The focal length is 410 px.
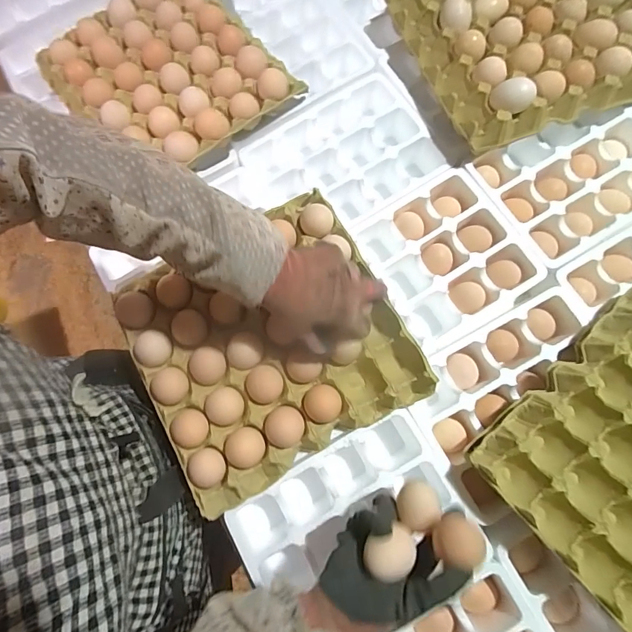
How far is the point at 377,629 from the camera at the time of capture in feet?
1.16

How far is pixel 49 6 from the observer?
60.8 cm

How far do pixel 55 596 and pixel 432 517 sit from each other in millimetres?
299

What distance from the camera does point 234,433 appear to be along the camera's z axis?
45.2 cm

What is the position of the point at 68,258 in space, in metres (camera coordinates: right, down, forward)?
(-0.948, -0.221, 1.481)

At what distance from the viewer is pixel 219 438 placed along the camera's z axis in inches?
17.69

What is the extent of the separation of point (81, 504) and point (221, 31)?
58.6 centimetres

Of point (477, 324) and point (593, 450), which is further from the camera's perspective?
point (477, 324)

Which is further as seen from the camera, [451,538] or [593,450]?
[593,450]

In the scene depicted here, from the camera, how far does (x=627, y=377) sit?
47.3cm

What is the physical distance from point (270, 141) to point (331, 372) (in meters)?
0.34

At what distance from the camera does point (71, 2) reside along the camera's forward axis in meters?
0.61

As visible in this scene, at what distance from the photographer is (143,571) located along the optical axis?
0.36m

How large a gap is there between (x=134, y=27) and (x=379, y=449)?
2.184 ft

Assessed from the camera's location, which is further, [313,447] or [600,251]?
[600,251]

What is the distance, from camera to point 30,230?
1440 millimetres

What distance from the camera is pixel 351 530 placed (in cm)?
39.6

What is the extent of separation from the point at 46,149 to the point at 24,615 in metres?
0.27

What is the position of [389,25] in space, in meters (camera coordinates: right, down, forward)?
(0.109, -0.441, 0.618)

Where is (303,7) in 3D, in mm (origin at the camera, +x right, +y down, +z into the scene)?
(-22, -473, 612)

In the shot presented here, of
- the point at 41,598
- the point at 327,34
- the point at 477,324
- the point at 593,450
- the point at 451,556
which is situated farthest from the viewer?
the point at 327,34

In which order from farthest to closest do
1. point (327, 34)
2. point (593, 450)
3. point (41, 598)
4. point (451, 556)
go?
point (327, 34), point (593, 450), point (451, 556), point (41, 598)

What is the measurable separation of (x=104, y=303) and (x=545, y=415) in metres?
1.39
